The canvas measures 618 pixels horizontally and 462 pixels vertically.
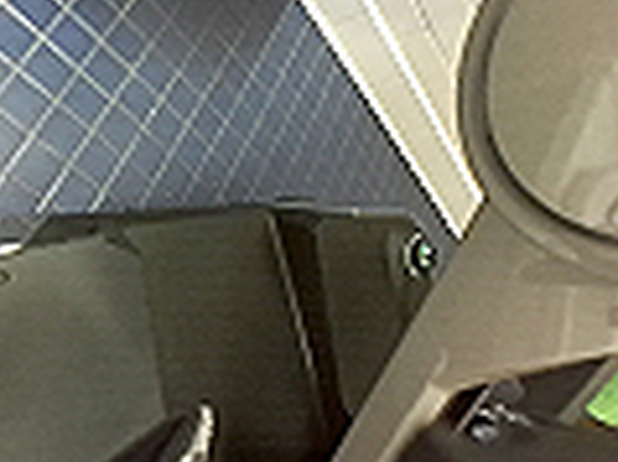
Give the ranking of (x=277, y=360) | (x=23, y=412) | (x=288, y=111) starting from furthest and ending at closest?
1. (x=288, y=111)
2. (x=277, y=360)
3. (x=23, y=412)

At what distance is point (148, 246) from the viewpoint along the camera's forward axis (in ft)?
1.23

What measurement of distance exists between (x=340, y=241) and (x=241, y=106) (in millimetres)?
341

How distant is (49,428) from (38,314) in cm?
7.2

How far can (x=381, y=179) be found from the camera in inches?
41.94

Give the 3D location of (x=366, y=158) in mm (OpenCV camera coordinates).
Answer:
(120, -155, 1018)

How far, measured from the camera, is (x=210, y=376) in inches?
15.69

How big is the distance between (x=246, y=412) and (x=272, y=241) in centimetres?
17.2

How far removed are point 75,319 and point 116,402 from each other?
0.215ft

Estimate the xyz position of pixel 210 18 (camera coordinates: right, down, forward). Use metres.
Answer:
(-0.151, -0.324, 0.706)

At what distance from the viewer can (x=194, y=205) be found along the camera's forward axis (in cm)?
67.3

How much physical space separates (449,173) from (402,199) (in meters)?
0.14

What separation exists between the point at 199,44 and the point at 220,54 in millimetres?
39

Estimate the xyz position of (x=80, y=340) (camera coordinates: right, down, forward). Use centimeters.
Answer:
(-15.3, 7.3, 29.6)

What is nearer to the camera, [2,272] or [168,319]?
[2,272]

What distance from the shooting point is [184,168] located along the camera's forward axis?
0.66 metres

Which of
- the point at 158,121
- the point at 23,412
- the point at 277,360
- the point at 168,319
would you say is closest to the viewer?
the point at 23,412

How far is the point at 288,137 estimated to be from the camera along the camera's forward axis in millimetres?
831

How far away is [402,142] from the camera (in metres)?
1.12

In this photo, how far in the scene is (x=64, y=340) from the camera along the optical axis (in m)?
0.29

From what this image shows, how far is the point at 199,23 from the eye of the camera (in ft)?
2.27

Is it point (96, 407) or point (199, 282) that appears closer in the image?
point (96, 407)

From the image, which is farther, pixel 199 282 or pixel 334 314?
pixel 334 314
